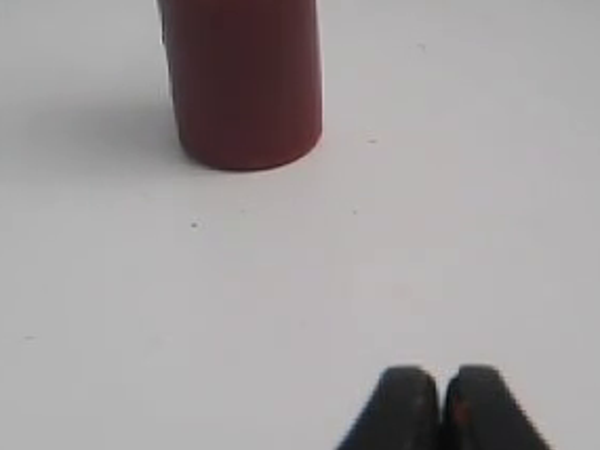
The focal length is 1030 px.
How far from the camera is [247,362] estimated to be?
38.6 centimetres

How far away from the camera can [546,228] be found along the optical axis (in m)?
0.442

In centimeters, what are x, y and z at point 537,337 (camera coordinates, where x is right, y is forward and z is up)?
(9.0, 38.6, -4.3)

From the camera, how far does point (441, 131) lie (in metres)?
0.514

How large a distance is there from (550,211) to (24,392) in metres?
0.227

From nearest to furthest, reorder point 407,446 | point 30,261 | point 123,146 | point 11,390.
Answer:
point 407,446
point 11,390
point 30,261
point 123,146

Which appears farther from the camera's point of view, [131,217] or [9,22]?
[9,22]

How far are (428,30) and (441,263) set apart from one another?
0.743ft

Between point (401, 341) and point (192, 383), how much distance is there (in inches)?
3.04

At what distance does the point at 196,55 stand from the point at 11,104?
0.465 ft

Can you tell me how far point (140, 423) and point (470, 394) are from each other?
27.2 cm

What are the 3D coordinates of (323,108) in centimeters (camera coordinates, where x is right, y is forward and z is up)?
(1.1, 51.5, 5.8)

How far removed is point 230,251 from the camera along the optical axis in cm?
44.3

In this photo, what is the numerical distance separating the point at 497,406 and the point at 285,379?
10.97 inches

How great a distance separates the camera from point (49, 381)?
386 millimetres

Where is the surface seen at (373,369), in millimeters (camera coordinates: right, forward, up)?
(27, 378, -53)

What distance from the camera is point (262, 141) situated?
0.484m

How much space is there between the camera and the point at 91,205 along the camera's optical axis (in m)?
0.479

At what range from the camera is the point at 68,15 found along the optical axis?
648mm

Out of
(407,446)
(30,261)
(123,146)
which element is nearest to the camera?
(407,446)

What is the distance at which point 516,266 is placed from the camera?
422mm

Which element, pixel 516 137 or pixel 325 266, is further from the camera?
pixel 516 137
